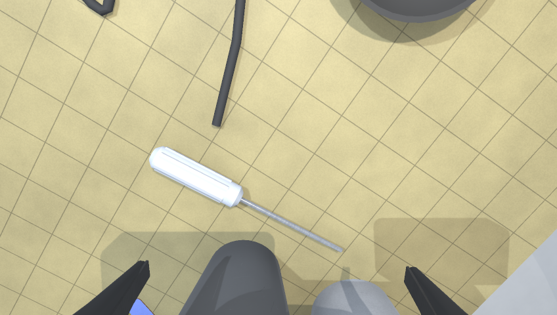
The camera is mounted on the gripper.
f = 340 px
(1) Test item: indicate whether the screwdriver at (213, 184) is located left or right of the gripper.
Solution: Left.
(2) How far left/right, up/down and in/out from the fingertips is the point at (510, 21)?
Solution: Right 5.1 inches, then up 4.0 inches, then forward 3.3 inches.
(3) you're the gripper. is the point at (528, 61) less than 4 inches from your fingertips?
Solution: No.
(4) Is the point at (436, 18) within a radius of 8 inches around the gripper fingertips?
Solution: Yes.
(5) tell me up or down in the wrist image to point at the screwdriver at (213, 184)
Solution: Up.
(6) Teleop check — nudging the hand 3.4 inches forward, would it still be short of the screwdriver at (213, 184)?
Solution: No.
